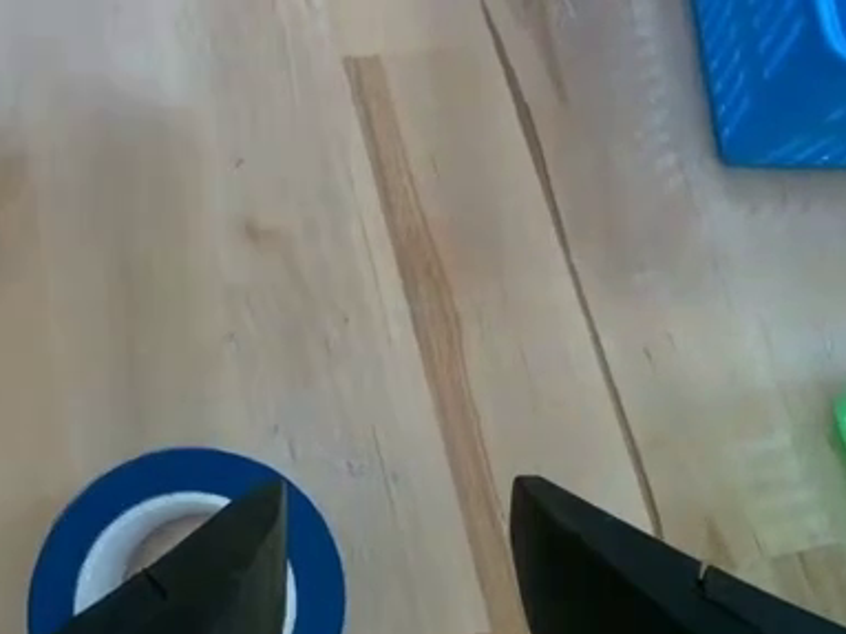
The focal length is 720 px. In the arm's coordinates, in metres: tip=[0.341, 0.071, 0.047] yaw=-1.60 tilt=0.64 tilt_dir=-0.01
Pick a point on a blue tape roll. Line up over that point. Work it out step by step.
Blue tape roll: pixel (316, 584)
Where the gripper would land: (396, 547)
Offset right in the picture ≈ -0.017 m
Offset up in the picture ≈ -0.008 m
Picture right, in the arm's axes = (cos(yaw), sin(yaw)) = (cos(-1.60), sin(-1.60)) = (-0.029, -1.000)
Picture up, in the arm's axes = (-sin(yaw), cos(yaw)) = (1.000, -0.029)
Move = offset right × picture right + offset up × picture up = -0.017 × (-0.029, -1.000) + (-0.008) × (1.000, -0.029) = (-0.008, 0.017) m
Goal = tip + move = (0.341, 0.071) + (-0.008, 0.017) = (0.333, 0.088) m
Length of the move = √((-0.008)² + 0.017²) = 0.019 m
Lined up already (within 0.02 m)? 0.019 < 0.02, so yes
